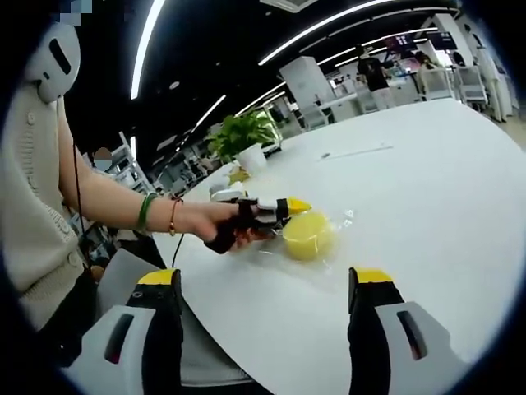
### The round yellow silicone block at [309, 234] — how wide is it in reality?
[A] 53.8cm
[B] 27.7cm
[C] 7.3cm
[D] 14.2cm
[C]

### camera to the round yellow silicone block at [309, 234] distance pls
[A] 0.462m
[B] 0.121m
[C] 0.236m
[C]

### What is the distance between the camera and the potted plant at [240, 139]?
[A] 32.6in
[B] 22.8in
[A]

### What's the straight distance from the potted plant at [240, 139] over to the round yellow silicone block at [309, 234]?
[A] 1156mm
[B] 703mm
[B]

